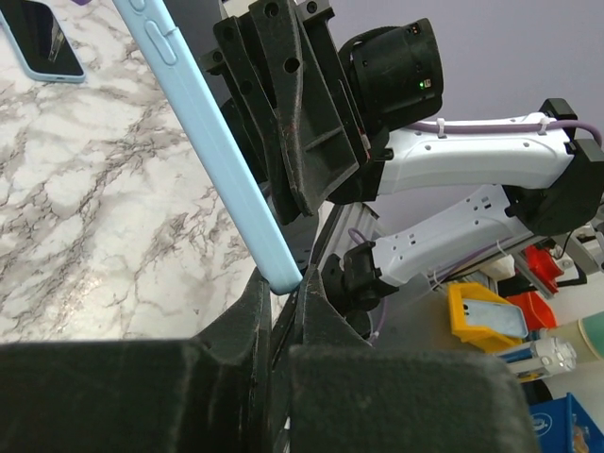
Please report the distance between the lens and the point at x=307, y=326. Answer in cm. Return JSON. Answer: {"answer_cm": 8.8}
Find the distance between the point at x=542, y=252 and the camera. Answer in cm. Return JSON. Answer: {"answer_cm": 139.1}
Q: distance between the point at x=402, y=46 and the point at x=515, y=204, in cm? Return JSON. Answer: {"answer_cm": 25.7}
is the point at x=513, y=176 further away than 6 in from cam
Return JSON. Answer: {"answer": true}
